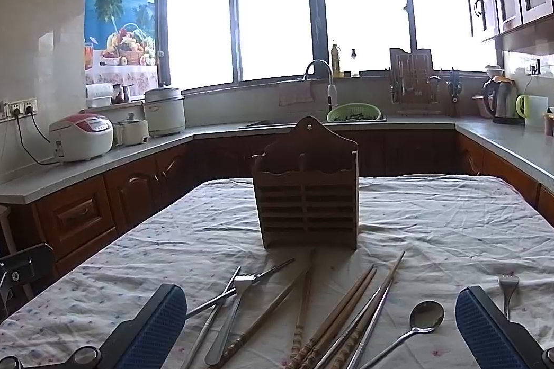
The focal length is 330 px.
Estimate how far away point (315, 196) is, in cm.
45.0
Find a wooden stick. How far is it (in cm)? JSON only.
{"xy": [342, 310], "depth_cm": 32.5}
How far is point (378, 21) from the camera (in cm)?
206.2
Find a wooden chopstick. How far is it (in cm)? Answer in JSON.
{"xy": [357, 334], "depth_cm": 28.7}
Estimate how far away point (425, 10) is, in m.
1.976
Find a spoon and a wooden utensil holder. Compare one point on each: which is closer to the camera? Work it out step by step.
Spoon: at (425, 317), depth ≈ 28.8 cm
Wooden utensil holder: at (307, 171), depth ≈ 44.0 cm
Depths: 28.8 < 44.0
Closer: spoon
